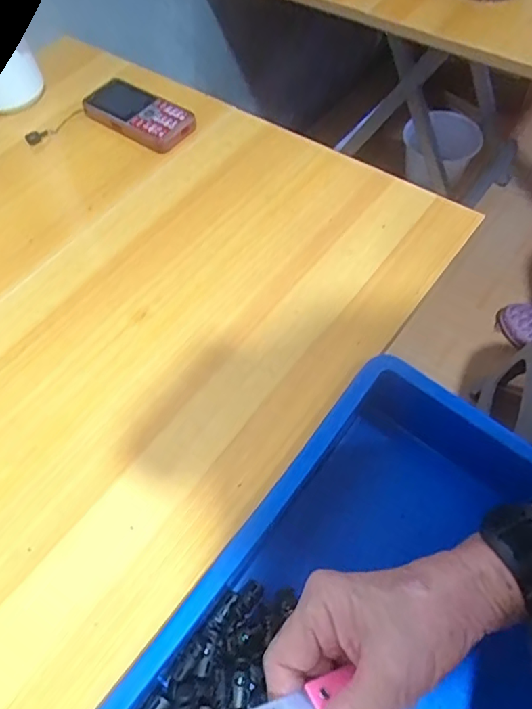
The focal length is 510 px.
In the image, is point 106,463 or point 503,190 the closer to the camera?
point 106,463

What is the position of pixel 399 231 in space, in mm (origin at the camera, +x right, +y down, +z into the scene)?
(123, -113, 472)

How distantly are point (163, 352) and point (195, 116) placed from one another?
0.997 ft

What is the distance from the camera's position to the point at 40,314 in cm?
44.7

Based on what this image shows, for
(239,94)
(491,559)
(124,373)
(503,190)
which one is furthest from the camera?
(503,190)

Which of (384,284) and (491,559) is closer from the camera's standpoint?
(491,559)

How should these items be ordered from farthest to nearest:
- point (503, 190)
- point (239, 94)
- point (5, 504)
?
1. point (503, 190)
2. point (239, 94)
3. point (5, 504)

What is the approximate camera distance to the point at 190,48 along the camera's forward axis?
88.5cm

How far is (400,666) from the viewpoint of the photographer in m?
0.25

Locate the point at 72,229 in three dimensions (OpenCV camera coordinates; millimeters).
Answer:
(-188, -121, 500)

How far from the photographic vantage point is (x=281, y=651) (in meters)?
0.28

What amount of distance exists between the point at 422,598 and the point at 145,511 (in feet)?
0.61

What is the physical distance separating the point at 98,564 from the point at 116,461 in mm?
70

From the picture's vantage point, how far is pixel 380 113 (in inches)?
44.08

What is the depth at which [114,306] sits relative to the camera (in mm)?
450

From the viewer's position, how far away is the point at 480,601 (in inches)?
10.91

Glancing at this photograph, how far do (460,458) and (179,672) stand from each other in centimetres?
25.5

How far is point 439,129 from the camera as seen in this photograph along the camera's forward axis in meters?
1.20

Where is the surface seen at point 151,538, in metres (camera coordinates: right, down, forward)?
(-0.077, 0.124, 0.345)

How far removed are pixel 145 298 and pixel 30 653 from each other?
0.27 meters

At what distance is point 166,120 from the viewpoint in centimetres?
55.0

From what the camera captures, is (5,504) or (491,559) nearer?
(491,559)

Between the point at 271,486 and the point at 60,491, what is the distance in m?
0.15
